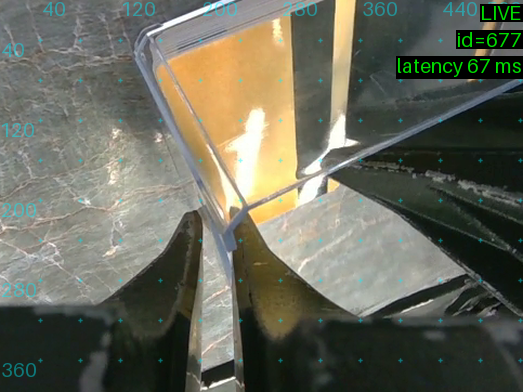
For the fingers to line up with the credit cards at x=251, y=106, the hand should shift 0.01 metres to the right.
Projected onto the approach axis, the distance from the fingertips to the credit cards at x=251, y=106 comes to 0.02 metres.
